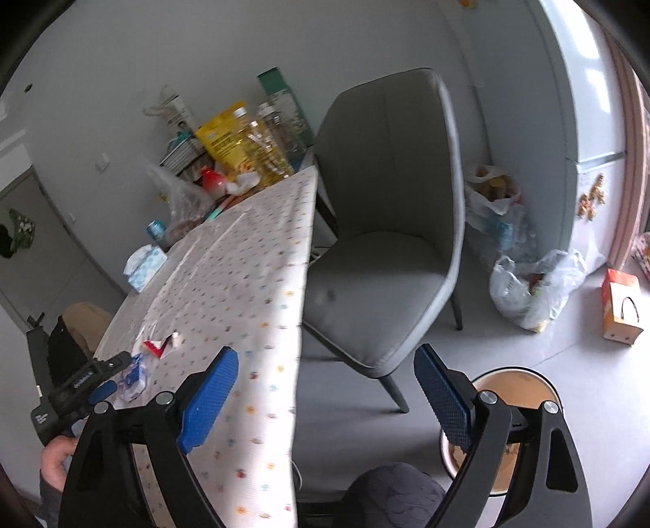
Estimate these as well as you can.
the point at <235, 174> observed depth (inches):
30.7
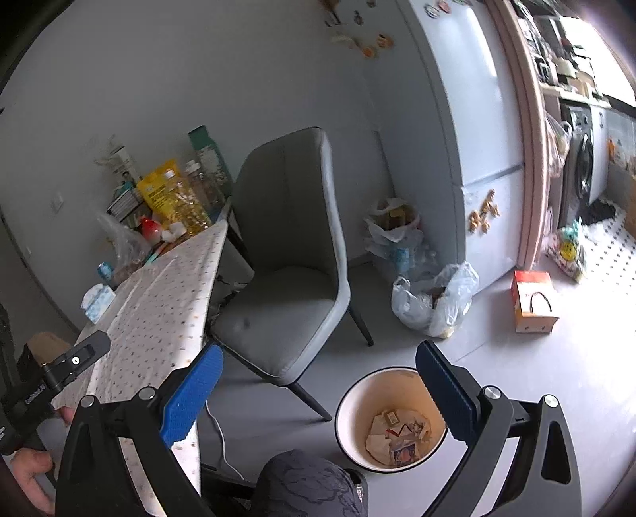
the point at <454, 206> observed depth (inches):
30.3
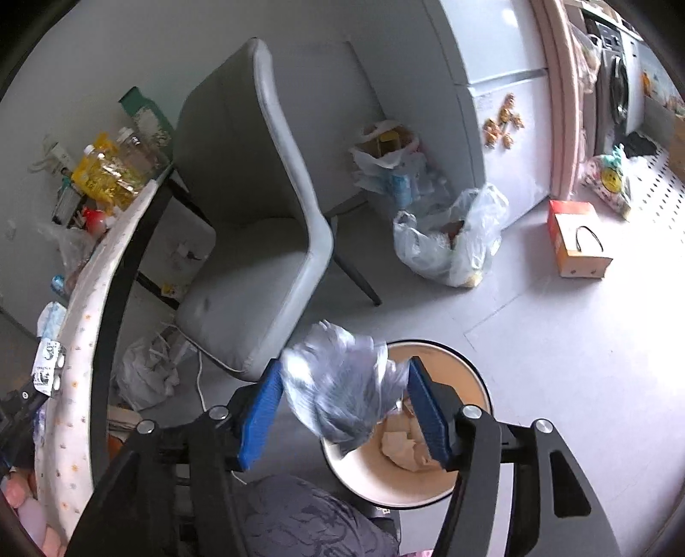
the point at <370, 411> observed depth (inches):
4.4
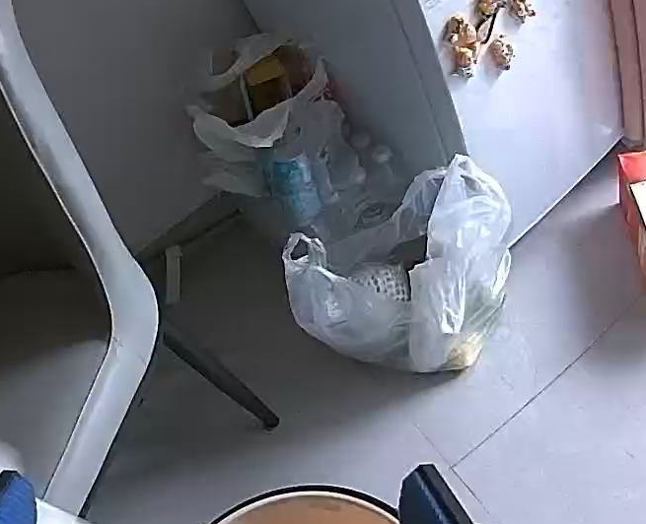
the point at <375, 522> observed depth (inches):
17.2
